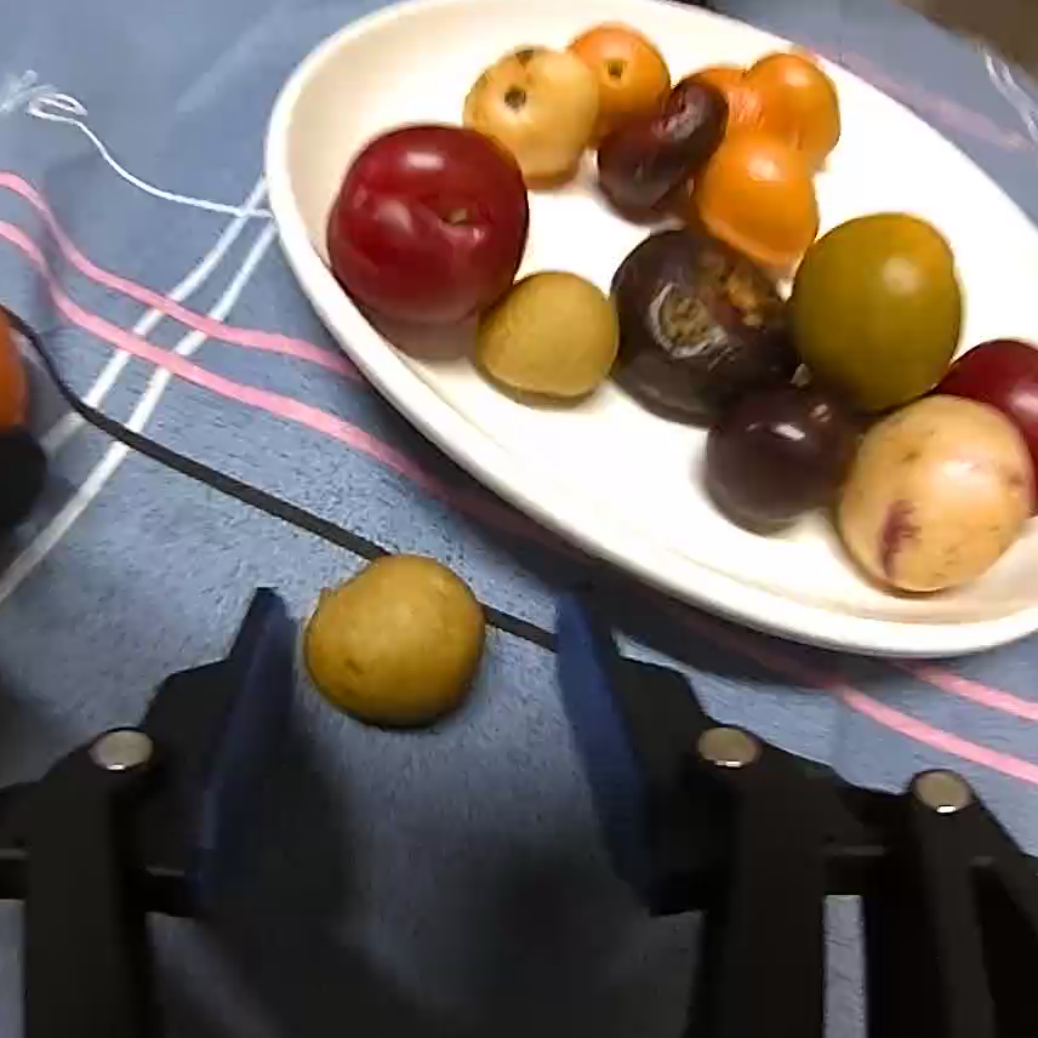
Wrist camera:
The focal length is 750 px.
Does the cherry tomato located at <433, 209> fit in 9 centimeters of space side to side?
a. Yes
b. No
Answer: a.
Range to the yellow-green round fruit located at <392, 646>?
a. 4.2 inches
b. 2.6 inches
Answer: a.
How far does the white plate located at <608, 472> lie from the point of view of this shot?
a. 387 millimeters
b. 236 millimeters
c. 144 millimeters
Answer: c.
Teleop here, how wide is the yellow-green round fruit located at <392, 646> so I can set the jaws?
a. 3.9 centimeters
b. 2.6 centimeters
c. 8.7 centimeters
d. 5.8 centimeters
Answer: b.
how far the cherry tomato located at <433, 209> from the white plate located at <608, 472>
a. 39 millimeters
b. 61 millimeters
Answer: b.
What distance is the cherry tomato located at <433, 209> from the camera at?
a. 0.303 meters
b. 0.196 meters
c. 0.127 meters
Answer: c.
